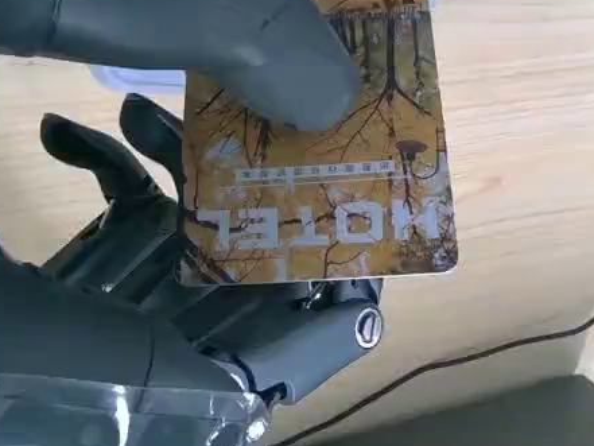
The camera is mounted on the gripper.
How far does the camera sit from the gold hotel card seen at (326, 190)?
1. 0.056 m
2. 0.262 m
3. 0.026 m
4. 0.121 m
4
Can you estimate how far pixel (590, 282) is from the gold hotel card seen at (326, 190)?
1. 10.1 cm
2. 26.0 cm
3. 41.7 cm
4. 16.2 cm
3
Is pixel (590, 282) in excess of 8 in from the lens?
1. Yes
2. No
1
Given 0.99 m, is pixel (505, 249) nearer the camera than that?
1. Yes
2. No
1
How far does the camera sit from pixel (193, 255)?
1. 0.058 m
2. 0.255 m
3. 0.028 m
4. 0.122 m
4
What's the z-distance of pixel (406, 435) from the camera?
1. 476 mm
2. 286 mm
1
